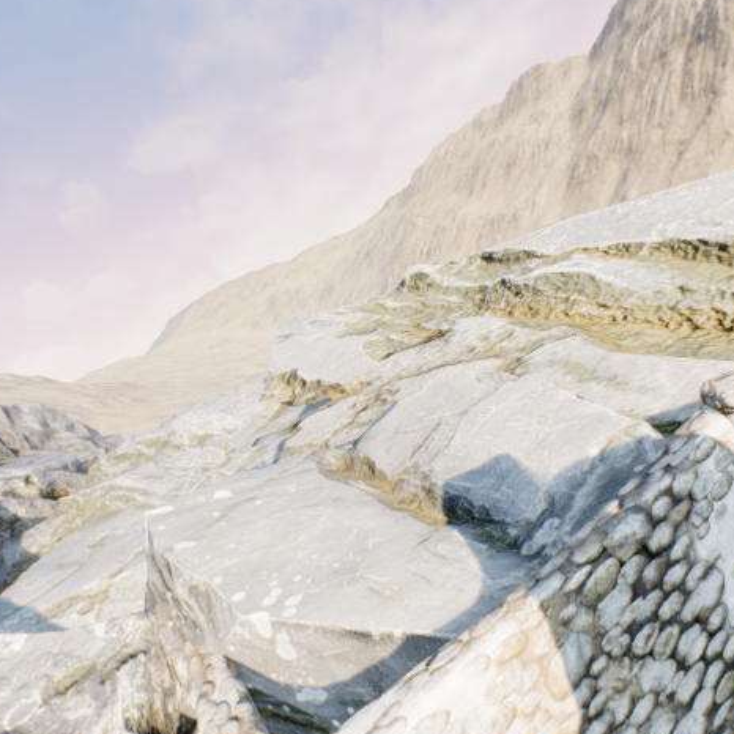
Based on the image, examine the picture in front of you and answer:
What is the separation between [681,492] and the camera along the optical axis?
4.77m

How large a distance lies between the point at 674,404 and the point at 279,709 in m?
6.44

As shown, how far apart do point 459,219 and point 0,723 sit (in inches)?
2990

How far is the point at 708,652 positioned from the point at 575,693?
162cm

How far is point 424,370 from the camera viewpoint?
11266 mm

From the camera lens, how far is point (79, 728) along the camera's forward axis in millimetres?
6121

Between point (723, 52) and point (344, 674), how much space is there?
56.0 metres

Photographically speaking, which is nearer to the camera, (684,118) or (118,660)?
(118,660)

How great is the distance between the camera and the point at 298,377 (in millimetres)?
14680

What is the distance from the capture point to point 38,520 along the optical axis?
17166 millimetres

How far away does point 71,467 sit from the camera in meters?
20.5

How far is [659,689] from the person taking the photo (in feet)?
14.6

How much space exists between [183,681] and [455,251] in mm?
69032

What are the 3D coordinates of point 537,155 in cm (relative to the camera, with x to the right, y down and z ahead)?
(2529, -3129, 7018)

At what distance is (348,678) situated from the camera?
5.59 metres

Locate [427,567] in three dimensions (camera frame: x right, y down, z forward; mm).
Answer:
(699, 2195, 5727)

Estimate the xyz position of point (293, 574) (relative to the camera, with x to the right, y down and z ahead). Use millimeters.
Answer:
(-808, 2350, 6082)

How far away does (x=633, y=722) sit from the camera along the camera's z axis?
14.2 ft

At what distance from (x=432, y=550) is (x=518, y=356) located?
16.6 feet

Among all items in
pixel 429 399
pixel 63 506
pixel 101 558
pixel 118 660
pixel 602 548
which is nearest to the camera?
pixel 602 548

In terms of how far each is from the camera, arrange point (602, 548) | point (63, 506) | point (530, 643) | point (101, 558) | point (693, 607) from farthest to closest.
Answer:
point (63, 506), point (101, 558), point (693, 607), point (602, 548), point (530, 643)

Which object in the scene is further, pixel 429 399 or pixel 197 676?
pixel 429 399
